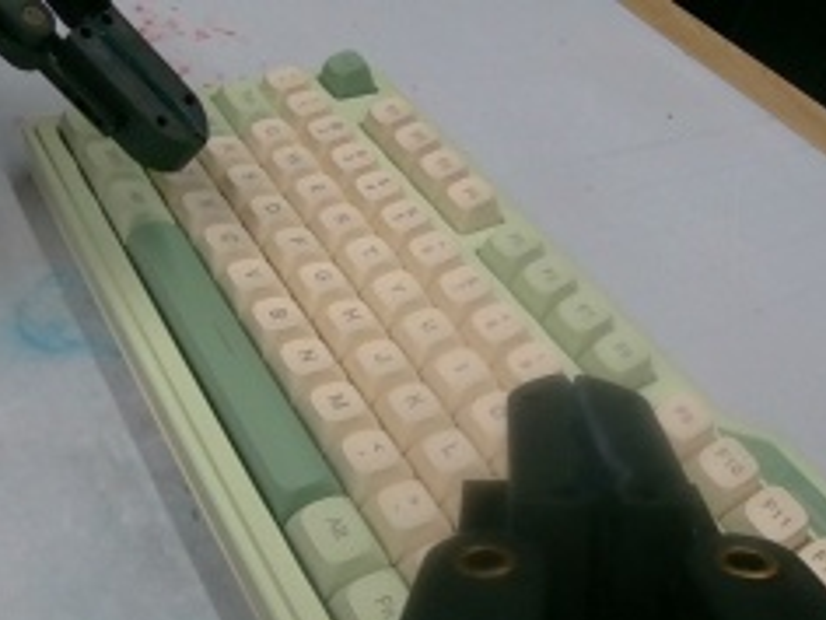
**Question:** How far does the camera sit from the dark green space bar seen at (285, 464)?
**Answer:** Relative to the camera, the dark green space bar seen at (285, 464) sits at a depth of 7.6 inches.

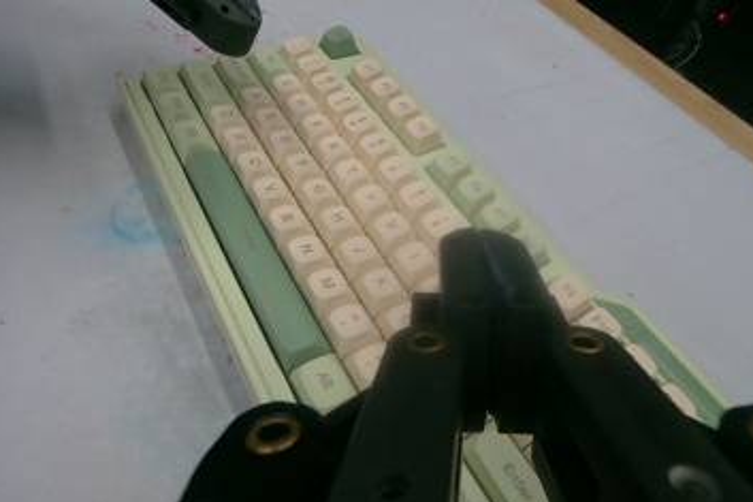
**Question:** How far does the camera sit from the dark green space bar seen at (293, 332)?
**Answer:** Relative to the camera, the dark green space bar seen at (293, 332) sits at a depth of 6.6 inches.

